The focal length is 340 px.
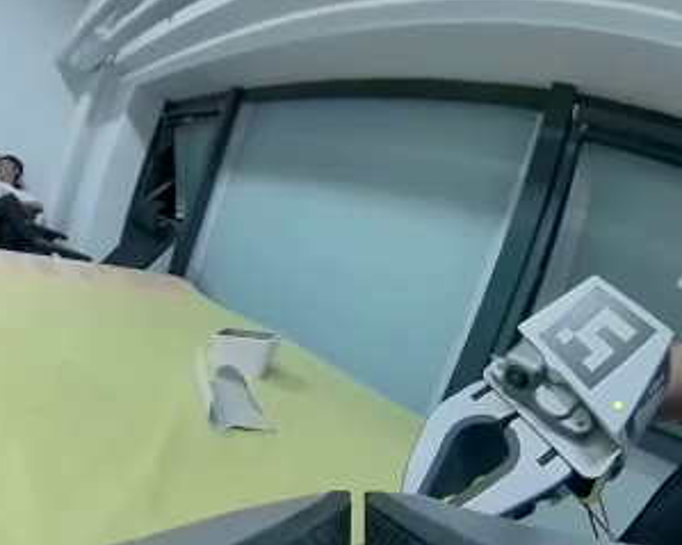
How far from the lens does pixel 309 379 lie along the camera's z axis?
738 millimetres

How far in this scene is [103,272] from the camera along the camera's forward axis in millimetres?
1049

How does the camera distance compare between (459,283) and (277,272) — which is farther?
(277,272)

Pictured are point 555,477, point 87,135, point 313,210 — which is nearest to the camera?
point 555,477

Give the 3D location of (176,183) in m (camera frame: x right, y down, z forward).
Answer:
(-1.272, -0.717, 2.566)

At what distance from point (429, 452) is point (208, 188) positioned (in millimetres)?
2038

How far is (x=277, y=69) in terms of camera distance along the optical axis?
5.208ft

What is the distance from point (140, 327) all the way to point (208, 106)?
1.914m

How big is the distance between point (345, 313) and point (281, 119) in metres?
1.083

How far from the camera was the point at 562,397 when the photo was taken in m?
0.175

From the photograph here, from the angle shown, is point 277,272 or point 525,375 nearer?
point 525,375

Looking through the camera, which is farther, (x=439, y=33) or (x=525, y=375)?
(x=439, y=33)

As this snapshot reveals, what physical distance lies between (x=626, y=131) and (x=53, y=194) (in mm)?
3734

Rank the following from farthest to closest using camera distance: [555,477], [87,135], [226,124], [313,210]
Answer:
[87,135]
[226,124]
[313,210]
[555,477]

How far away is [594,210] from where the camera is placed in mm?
1003

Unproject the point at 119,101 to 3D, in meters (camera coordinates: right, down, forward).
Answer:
(-1.756, -1.418, 2.431)

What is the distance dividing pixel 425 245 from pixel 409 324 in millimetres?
286

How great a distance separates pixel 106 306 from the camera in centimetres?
73.6

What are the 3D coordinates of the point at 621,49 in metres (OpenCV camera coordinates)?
(0.707, -0.609, 0.677)

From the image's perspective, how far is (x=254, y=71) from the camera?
1.685m

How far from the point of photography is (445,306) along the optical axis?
3.642 ft

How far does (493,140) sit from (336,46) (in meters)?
0.698

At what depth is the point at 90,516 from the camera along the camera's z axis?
212 millimetres
